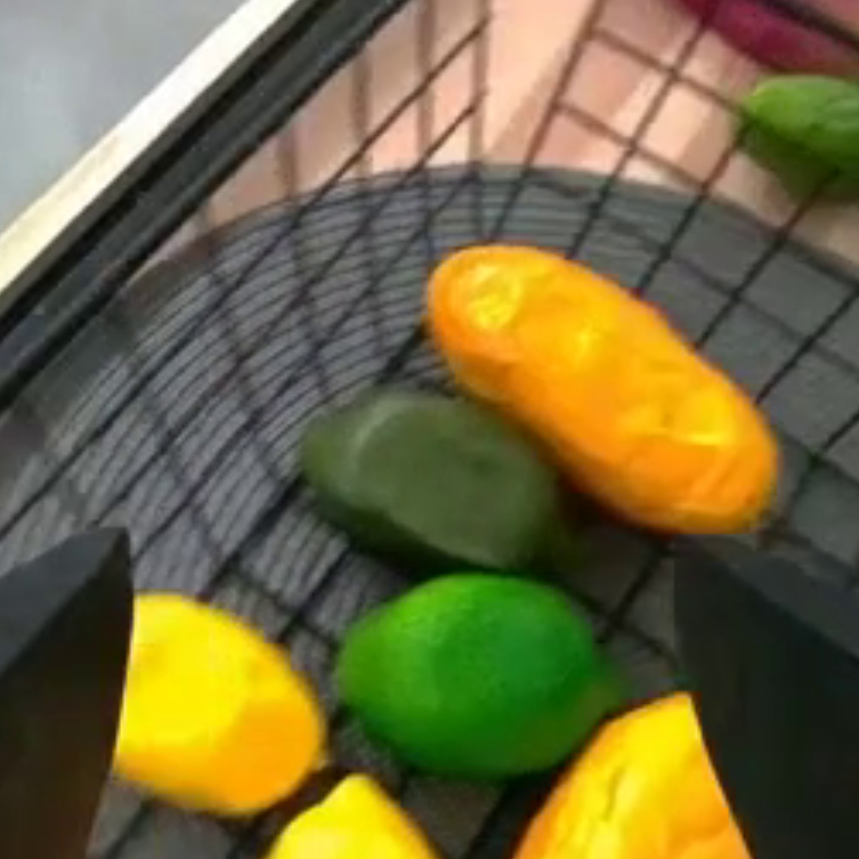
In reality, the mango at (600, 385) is 5 centimeters wide.
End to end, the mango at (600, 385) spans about 11 centimeters.
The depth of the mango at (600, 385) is 30 centimeters.
